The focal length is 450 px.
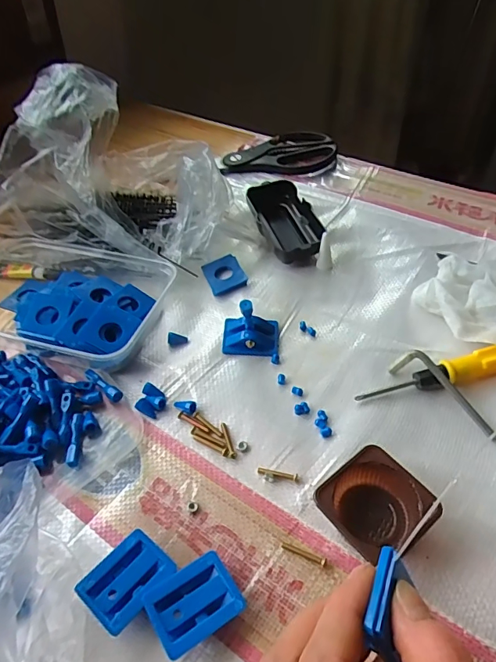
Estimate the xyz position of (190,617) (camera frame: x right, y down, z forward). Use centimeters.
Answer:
(-2.9, 14.7, 23.2)

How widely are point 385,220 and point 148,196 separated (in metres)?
0.258

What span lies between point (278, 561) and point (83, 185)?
1.053ft

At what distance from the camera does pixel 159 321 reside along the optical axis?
1.282 feet

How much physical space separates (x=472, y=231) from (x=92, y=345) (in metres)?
0.370

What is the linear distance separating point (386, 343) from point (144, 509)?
0.215 meters

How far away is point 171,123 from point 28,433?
1.629 feet

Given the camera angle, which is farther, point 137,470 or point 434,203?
point 434,203

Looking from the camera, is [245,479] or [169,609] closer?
[169,609]

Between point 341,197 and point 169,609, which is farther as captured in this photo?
point 341,197

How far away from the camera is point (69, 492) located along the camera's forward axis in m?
0.294

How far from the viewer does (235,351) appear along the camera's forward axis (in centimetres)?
35.8

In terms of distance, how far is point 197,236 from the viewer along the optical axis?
0.406 m

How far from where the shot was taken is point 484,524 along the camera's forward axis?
0.263m

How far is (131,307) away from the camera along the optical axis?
38.6 cm

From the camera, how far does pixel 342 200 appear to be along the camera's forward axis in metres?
0.490

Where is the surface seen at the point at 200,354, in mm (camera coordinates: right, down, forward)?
(-38, 18, 362)

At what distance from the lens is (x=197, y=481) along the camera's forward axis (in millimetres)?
291

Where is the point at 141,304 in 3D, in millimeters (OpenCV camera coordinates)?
(-92, -23, 392)

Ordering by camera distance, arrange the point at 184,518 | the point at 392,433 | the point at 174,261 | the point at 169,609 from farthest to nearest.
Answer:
the point at 174,261
the point at 392,433
the point at 184,518
the point at 169,609

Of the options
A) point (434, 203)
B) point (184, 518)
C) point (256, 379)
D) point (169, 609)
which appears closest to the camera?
point (169, 609)

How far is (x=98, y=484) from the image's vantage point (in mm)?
298

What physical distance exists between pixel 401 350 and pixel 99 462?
0.236 metres
